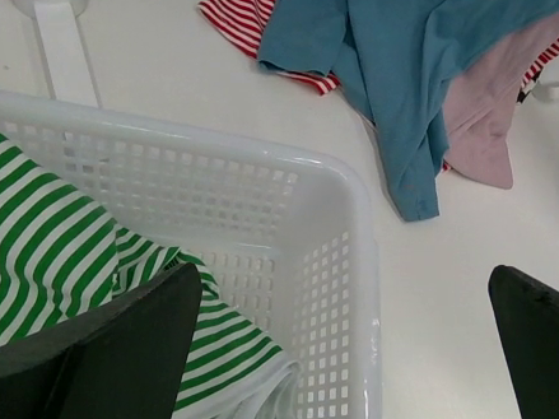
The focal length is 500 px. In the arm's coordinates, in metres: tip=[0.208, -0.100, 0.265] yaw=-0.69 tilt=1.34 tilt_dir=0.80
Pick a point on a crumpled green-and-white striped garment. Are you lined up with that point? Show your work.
Crumpled green-and-white striped garment: at (22, 231)
Going straight down, the gripper lands at: (250, 366)
Gap right in the image ~ -0.134 m
Gap up in the image ~ 0.058 m
Image right, in the arm's axes = (cos(yaw), sin(yaw)) = (cos(-0.69), sin(-0.69)) = (0.771, -0.637)
Image up, in the arm's axes = (-sin(yaw), cos(yaw)) = (0.637, 0.771)
Move = gap right * image right + gap up * image up = -0.134 * (0.771, -0.637) + 0.058 * (0.637, 0.771) = (-0.066, 0.130) m
Target = tip + move = (0.208, -0.100) + (-0.066, 0.130) = (0.142, 0.030) m
Distance to move = sqrt((-0.066)**2 + 0.130**2) = 0.146 m
Lined up (within 0.02 m)? 0.146 >= 0.02, so no
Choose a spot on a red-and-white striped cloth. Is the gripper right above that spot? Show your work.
Red-and-white striped cloth: at (245, 8)
Going straight down, the gripper lands at: (250, 366)
Gap right in the image ~ -0.032 m
Gap up in the image ~ 0.364 m
Image right, in the arm's axes = (cos(yaw), sin(yaw)) = (cos(-0.69), sin(-0.69)) = (0.771, -0.637)
Image up, in the arm's axes = (-sin(yaw), cos(yaw)) = (0.637, 0.771)
Move = gap right * image right + gap up * image up = -0.032 * (0.771, -0.637) + 0.364 * (0.637, 0.771) = (0.207, 0.301) m
Target = tip + move = (0.208, -0.100) + (0.207, 0.301) = (0.415, 0.201) m
Distance to move = sqrt(0.207**2 + 0.301**2) = 0.365 m
Lined up (within 0.02 m)? 0.365 >= 0.02, so no
